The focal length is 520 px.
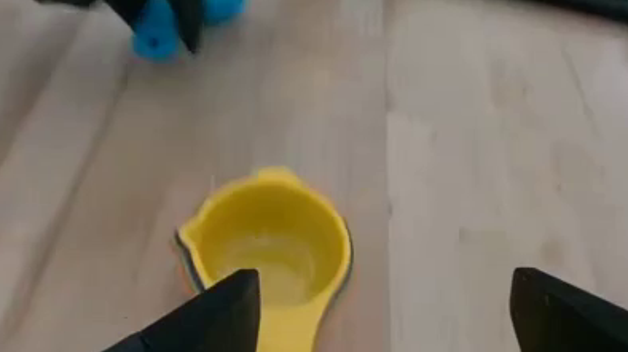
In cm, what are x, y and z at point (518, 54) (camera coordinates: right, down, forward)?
(18.8, -11.1, 47.1)

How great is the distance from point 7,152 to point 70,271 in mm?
92

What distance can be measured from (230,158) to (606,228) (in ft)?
0.875

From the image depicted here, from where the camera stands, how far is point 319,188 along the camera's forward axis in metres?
0.333

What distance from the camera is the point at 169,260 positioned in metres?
0.284

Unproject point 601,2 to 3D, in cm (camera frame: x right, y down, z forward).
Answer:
(30.1, -18.2, 53.4)

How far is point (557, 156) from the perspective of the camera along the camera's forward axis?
394 mm

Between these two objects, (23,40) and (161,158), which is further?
(23,40)

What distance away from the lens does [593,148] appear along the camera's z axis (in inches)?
16.05

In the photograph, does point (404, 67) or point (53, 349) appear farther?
point (404, 67)

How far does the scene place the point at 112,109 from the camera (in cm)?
34.5

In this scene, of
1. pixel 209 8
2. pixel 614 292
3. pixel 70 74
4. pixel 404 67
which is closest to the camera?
pixel 614 292

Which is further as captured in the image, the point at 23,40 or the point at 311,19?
the point at 311,19

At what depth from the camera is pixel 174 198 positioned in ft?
1.016

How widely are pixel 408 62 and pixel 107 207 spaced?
0.869 feet

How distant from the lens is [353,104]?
1.276ft

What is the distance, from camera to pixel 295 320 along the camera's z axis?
0.209 meters

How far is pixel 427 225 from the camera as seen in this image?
330 mm

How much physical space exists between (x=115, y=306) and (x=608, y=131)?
15.72 inches

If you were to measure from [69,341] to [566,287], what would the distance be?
0.234 m

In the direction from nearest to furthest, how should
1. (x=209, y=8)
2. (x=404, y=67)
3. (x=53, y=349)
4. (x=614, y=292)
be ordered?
(x=53, y=349), (x=614, y=292), (x=209, y=8), (x=404, y=67)

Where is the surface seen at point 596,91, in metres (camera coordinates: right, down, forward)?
(0.255, -0.076, 0.457)

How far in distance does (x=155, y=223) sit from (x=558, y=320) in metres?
0.250
